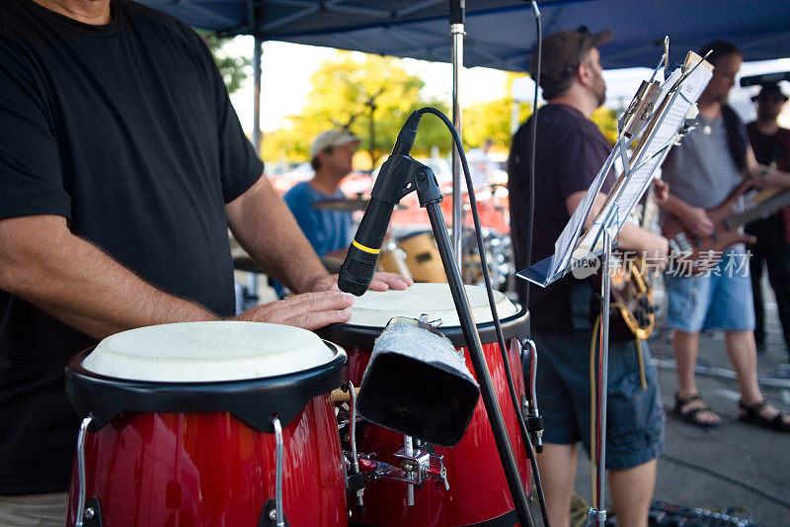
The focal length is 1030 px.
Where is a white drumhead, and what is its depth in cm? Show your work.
Location: (208, 353)
Edges: (84, 361), (329, 349)
Apparent span = sqrt((329 - 84)^2 + (361 - 349)^2) = 245 px
Real span ≈ 29.0 cm
Distance = focal length * real span / apparent span = 1030 * 29.0 / 245 = 121.9 cm
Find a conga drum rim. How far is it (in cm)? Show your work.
Location: (204, 394)
Edges: (68, 394), (345, 380)
Apparent span = sqrt((345 - 68)^2 + (394 - 380)^2) = 277 px
Real span ≈ 31.1 cm
Distance = focal length * real span / apparent span = 1030 * 31.1 / 277 = 115.6 cm
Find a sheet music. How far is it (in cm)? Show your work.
Location: (639, 175)
Edges: (544, 286), (706, 62)
Apparent span = sqrt((706 - 544)^2 + (286 - 62)^2) = 276 px
Real span ≈ 36.0 cm
Distance = focal length * real span / apparent span = 1030 * 36.0 / 276 = 134.3 cm
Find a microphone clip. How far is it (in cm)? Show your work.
Location: (406, 181)
Edges: (376, 178), (438, 187)
Apparent span = sqrt((438 - 376)^2 + (187 - 178)^2) = 63 px
Real span ≈ 7.5 cm
Distance = focal length * real span / apparent span = 1030 * 7.5 / 63 = 122.6 cm
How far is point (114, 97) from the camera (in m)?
1.60
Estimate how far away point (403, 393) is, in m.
1.23
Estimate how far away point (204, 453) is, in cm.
115.3
